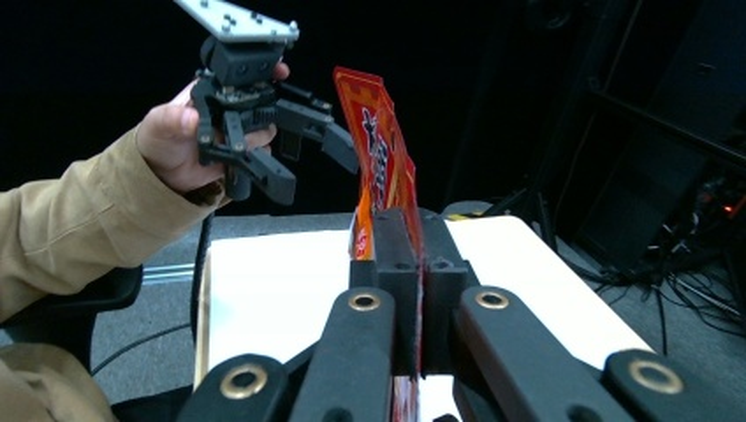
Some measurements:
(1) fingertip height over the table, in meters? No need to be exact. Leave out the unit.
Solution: 0.33
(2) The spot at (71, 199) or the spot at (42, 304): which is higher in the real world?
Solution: spot at (71, 199)
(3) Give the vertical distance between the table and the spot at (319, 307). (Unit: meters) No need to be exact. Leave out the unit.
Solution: 0.00
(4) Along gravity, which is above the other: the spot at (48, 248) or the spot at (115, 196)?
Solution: spot at (115, 196)
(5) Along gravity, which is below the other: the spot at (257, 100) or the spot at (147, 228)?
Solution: spot at (147, 228)
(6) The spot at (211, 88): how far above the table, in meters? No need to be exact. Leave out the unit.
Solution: 0.29
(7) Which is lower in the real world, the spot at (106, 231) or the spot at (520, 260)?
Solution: spot at (520, 260)
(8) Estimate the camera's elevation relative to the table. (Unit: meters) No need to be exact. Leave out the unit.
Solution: 0.40
